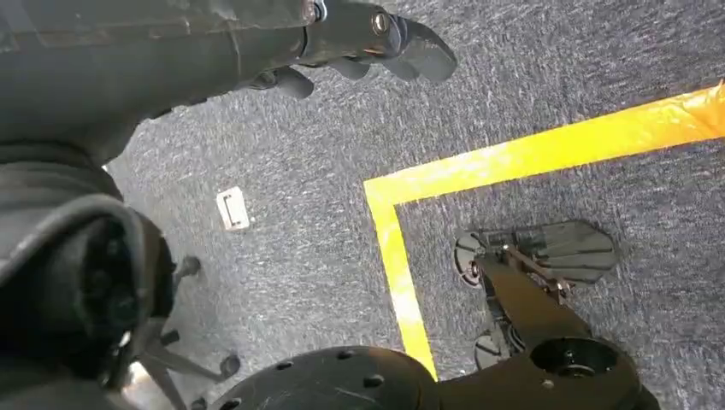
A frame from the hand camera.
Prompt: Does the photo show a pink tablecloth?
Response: No.

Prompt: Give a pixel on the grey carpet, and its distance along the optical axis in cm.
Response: (557,85), 45 centimetres

